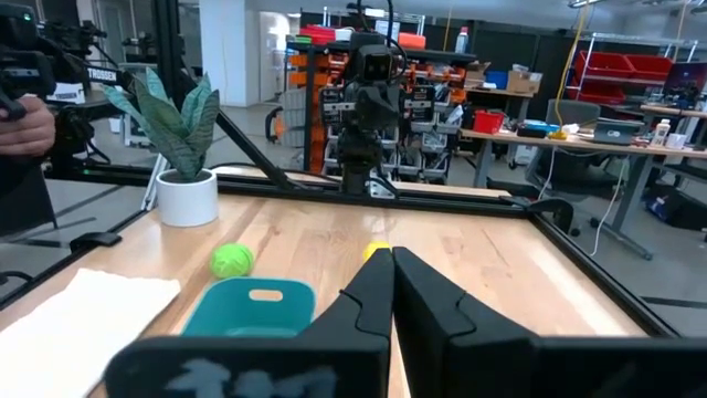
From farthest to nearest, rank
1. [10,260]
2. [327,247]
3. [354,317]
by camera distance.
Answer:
[10,260] → [327,247] → [354,317]

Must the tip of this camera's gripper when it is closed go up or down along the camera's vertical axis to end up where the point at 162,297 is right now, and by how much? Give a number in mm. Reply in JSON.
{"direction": "down", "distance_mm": 90}

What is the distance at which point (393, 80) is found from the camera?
0.57 m

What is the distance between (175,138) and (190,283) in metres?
0.23

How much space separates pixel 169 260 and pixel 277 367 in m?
0.53

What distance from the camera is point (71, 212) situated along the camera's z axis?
2.42 metres

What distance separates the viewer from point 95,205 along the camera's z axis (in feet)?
8.46

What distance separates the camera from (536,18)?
4026mm

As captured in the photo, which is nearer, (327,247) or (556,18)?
(327,247)

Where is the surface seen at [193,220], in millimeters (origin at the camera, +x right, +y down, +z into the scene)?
(-270, 32, 597)

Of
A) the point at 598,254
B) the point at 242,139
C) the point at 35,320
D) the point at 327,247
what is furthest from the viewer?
the point at 598,254

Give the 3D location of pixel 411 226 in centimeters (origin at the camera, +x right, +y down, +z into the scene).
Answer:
(10.4, 4.6, 67.0)

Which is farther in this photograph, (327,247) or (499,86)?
(499,86)

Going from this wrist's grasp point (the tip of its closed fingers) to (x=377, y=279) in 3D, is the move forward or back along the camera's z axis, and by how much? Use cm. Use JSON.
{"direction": "back", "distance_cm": 2.9}

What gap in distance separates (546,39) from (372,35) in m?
4.15

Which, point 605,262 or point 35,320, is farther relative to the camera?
point 605,262

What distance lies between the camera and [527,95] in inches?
149.30

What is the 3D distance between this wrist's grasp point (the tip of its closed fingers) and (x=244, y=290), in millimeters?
301

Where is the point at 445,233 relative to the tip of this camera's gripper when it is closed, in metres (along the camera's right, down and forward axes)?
(0.152, 0.040, 0.540)

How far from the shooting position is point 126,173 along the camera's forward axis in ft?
2.49

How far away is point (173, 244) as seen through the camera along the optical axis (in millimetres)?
538

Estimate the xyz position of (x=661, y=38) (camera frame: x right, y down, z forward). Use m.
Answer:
(3.429, -1.831, 3.994)

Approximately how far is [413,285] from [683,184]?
462.3 centimetres

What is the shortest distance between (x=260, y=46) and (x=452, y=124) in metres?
3.86

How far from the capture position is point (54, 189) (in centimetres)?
273.6

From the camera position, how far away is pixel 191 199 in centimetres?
58.4

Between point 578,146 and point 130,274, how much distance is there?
2.54 m
